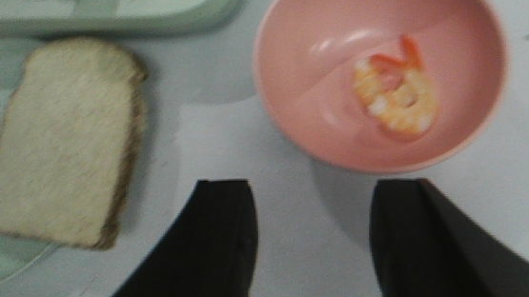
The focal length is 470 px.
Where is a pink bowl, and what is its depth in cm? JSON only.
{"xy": [346, 11], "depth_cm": 30.4}
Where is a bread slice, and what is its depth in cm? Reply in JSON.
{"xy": [74, 114], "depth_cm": 31.3}
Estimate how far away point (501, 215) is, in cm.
26.4
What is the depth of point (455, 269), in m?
0.080
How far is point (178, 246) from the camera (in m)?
0.087
